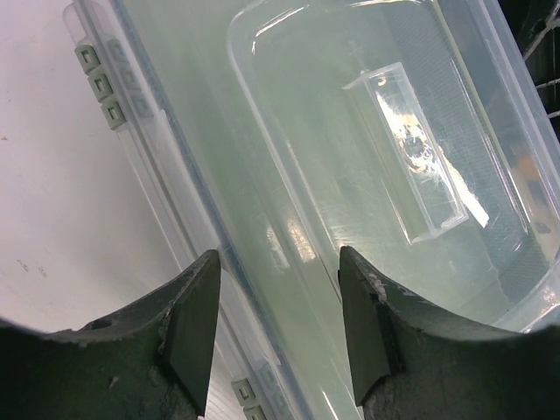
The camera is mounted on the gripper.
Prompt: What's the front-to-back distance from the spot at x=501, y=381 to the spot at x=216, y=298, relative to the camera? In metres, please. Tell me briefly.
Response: By about 0.087 meters.

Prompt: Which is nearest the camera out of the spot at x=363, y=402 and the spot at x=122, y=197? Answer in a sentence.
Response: The spot at x=363, y=402 sits closer.

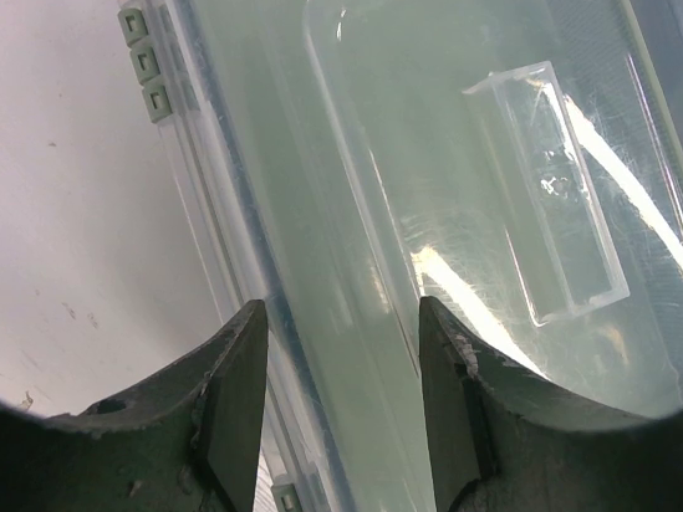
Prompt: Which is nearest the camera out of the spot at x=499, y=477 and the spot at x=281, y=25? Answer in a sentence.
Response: The spot at x=499, y=477 sits closer.

